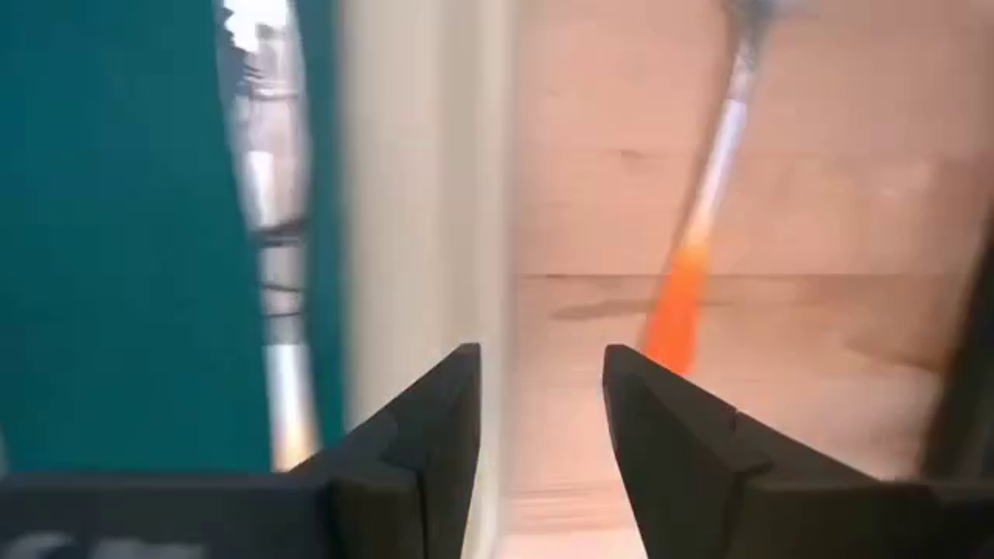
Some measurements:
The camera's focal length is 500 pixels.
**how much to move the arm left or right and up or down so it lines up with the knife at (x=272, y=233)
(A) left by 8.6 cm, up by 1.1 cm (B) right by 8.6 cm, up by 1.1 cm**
A

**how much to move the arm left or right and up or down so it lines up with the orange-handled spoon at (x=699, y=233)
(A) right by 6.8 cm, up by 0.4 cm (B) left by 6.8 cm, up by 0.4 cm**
A

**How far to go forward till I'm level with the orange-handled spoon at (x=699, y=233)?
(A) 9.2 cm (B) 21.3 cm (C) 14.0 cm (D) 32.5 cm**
A

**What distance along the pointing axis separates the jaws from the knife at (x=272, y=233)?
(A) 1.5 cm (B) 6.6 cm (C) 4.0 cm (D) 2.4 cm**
B

